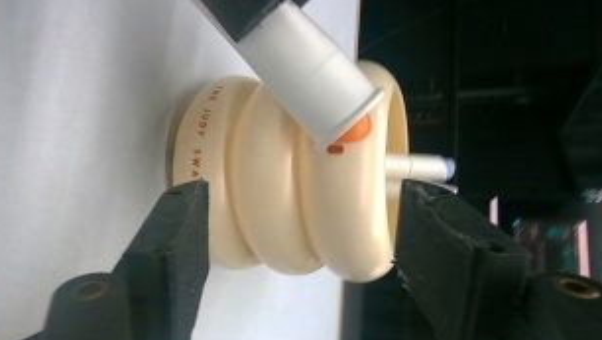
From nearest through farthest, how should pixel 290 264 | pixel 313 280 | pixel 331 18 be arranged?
pixel 290 264 → pixel 313 280 → pixel 331 18

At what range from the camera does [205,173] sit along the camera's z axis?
183mm

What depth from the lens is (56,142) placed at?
140 millimetres

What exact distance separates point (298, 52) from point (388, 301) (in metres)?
1.715

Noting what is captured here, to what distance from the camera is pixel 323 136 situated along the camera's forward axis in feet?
0.454

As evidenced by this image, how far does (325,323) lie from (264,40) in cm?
35.1

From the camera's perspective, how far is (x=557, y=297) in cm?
6.6

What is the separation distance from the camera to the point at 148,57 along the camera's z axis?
188 millimetres

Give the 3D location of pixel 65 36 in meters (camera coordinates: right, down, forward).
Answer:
(-0.083, -0.047, 0.146)

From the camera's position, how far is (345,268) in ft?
0.596

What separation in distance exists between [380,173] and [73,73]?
0.120 metres

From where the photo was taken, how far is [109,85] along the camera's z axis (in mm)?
164

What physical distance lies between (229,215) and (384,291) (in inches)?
65.07

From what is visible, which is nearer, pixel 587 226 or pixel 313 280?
pixel 313 280

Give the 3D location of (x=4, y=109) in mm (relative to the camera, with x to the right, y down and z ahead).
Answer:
(-91, -19, 123)

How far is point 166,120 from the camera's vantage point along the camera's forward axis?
19.8 centimetres

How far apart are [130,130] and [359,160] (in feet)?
0.311

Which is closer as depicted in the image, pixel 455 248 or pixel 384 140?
pixel 455 248

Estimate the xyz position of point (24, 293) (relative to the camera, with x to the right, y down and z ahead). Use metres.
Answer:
(-0.088, 0.039, 0.126)

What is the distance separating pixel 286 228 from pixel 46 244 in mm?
90

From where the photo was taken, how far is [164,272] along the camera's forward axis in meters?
0.059

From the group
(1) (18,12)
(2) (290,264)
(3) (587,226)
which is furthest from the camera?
(3) (587,226)

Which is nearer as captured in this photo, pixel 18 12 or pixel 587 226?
pixel 18 12
